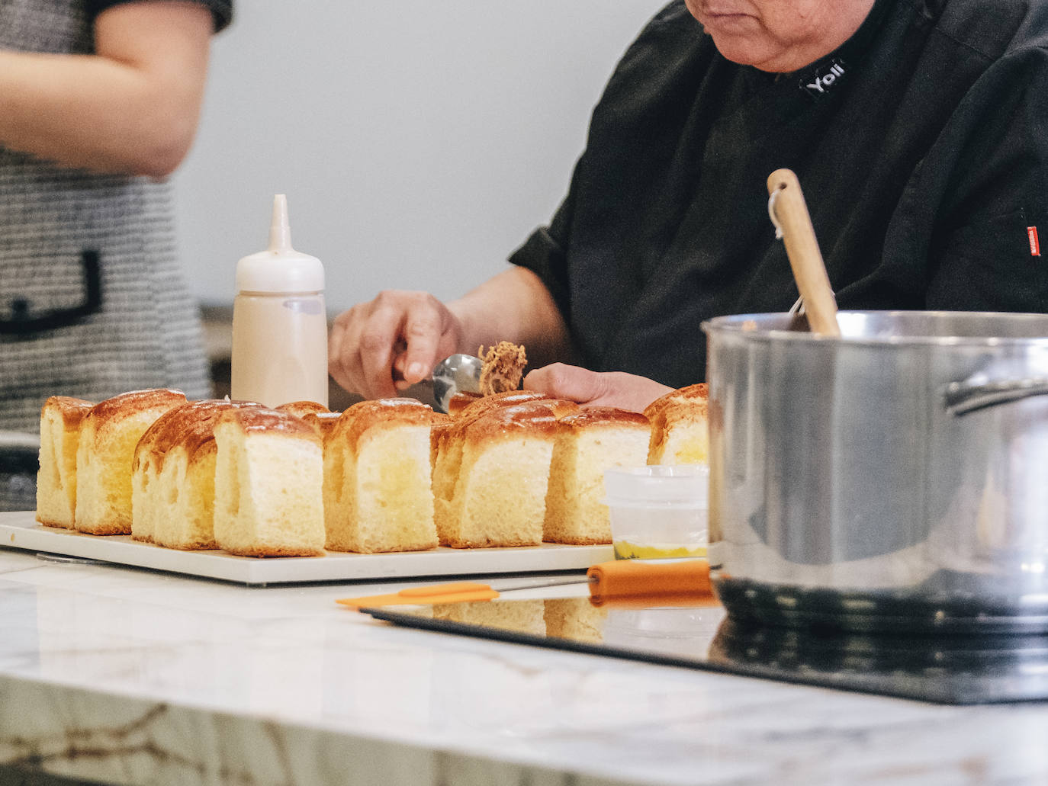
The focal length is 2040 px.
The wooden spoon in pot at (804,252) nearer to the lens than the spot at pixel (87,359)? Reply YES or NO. YES
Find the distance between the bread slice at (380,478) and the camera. About 131.6 cm from the camera.
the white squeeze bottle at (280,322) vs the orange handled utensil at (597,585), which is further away That's the white squeeze bottle.
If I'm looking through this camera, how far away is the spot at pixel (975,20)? Estimated at 191.6 cm.
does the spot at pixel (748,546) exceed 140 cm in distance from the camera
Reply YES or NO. NO
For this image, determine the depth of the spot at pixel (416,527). It's about 131.6 cm away.
